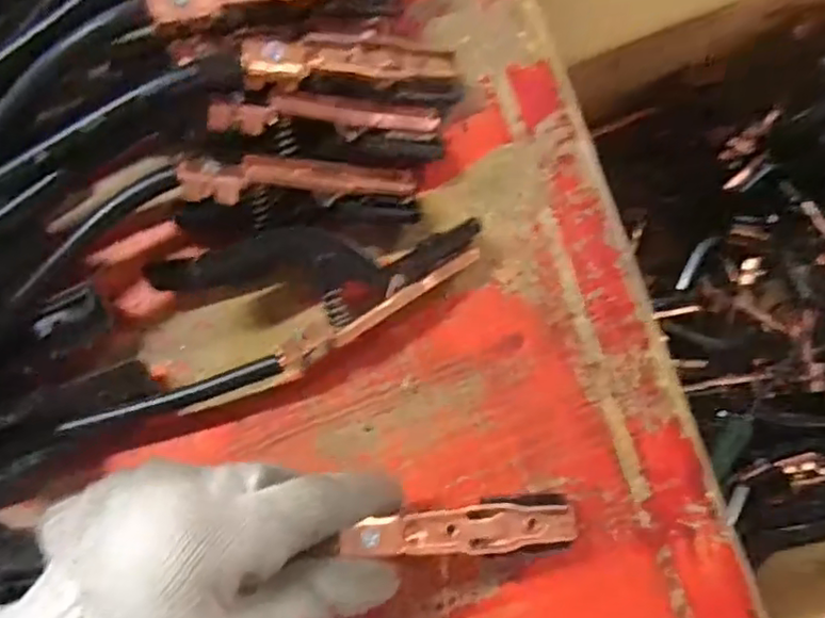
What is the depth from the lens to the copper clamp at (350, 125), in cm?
27.7
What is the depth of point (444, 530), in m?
0.25
